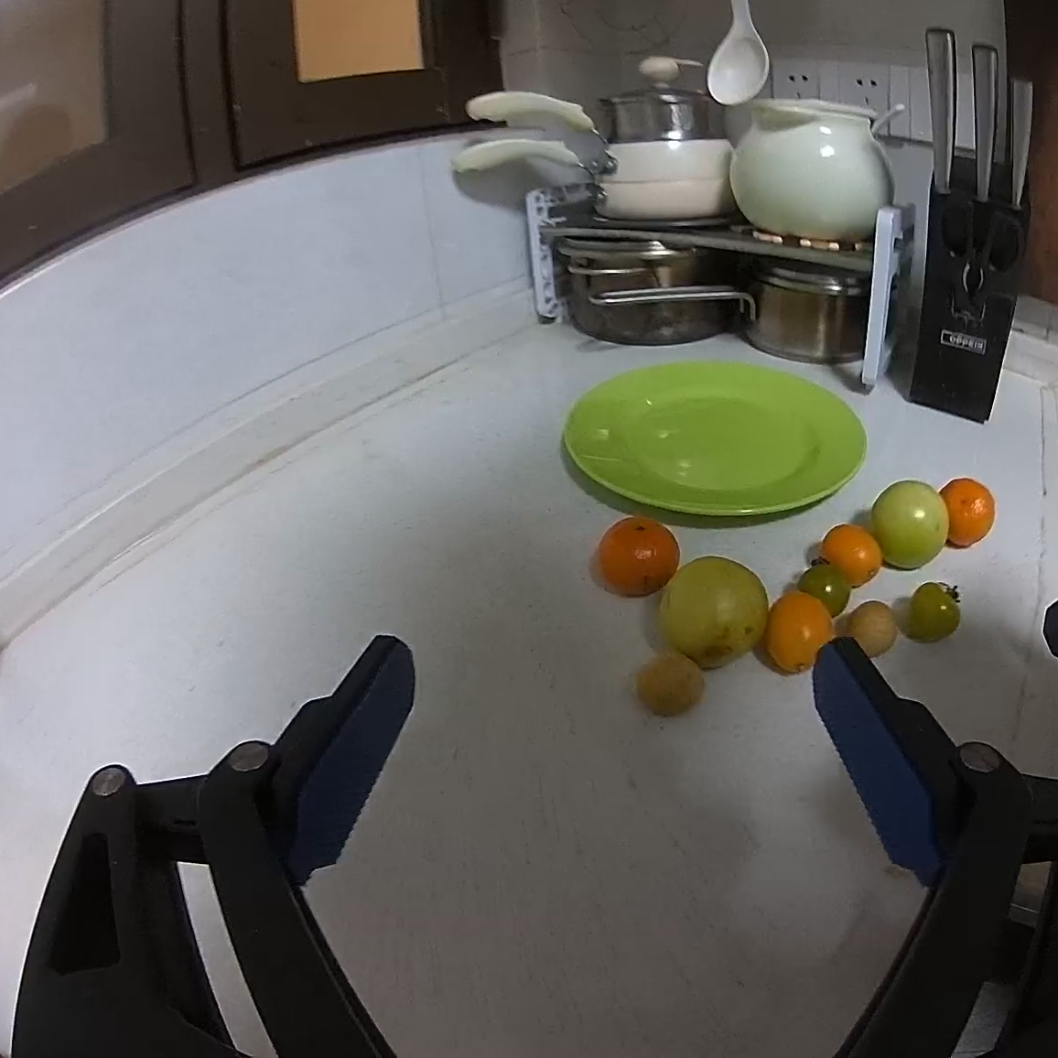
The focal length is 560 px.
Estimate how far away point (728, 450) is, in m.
0.404
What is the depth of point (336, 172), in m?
0.417
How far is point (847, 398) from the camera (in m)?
0.475
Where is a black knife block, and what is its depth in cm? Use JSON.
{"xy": [963, 320], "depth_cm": 40.4}
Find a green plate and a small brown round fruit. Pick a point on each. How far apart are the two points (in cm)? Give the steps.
Green plate: pixel (713, 440), depth ≈ 41.6 cm
Small brown round fruit: pixel (667, 684), depth ≈ 22.7 cm
Gap across the image ≈ 12.9 cm
Depth gap = 41.6 − 22.7 = 18.9 cm
Straight-line distance = √(gap across the image² + depth gap²) = √(12.9² + 18.9²) = 22.9 cm
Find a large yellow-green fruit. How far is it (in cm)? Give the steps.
Pixel: (713, 605)
Edges: (669, 582), (758, 639)
Size in the image = √((758 − 669)² + (639 − 582)²) = 106 px
Actual size ≈ 4.7 cm
Distance from the camera = focal length × actual size / size in the image = 560 × 4.7 / 106 = 24.8 cm
